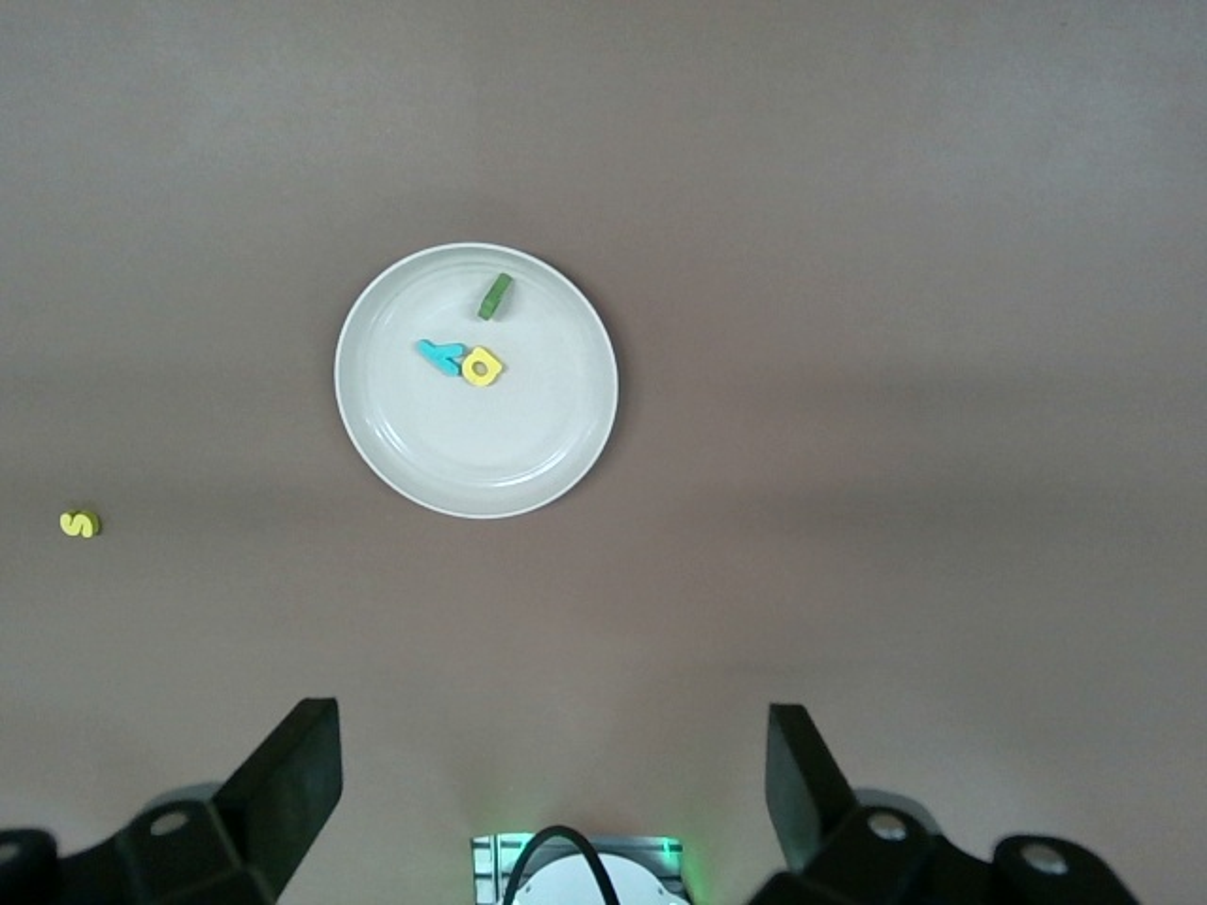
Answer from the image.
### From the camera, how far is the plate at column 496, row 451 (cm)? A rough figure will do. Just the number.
55

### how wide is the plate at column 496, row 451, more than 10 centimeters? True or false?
true

